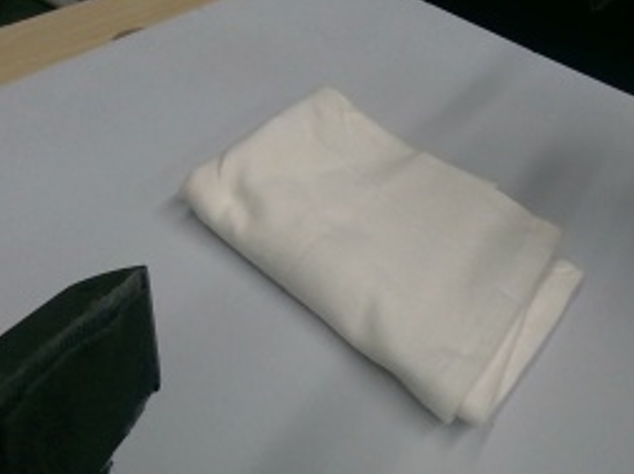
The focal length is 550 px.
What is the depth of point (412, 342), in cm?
26.1
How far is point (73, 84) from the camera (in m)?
0.374
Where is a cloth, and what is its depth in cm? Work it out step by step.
Location: (377, 244)
Edge pixels: (262, 128), (513, 336)
Size in pixels = √((513 − 262)² + (336 − 128)²) = 326 px
Actual size ≈ 18.6 cm
Depth = focal length × actual size ÷ size in pixels = 550 × 18.6 ÷ 326 = 31.4 cm
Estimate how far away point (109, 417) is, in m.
0.073
